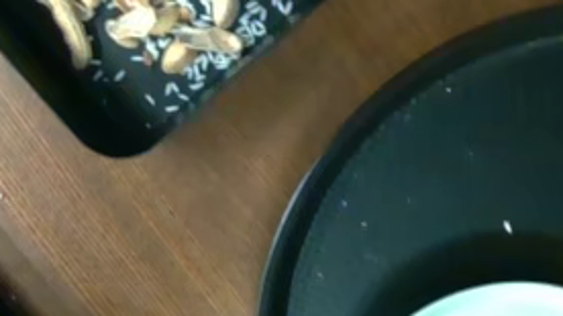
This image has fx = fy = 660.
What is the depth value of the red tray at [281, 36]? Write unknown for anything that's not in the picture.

unknown

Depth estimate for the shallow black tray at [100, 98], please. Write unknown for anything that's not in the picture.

347 millimetres

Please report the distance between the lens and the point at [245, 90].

348 millimetres

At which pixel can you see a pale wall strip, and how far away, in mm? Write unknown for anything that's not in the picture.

unknown

